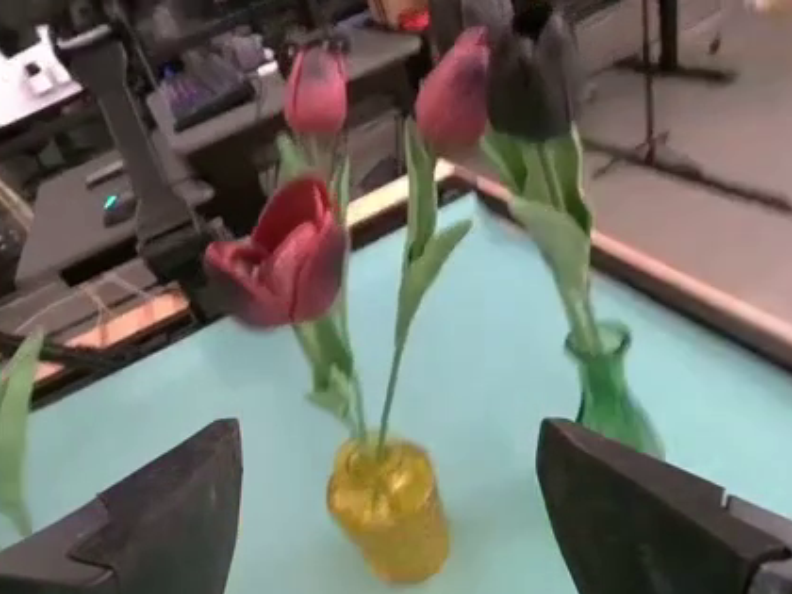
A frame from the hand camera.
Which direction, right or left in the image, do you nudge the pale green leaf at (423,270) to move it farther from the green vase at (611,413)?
left
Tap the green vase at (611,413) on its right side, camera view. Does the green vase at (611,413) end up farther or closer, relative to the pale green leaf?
closer
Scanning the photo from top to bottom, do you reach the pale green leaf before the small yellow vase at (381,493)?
yes
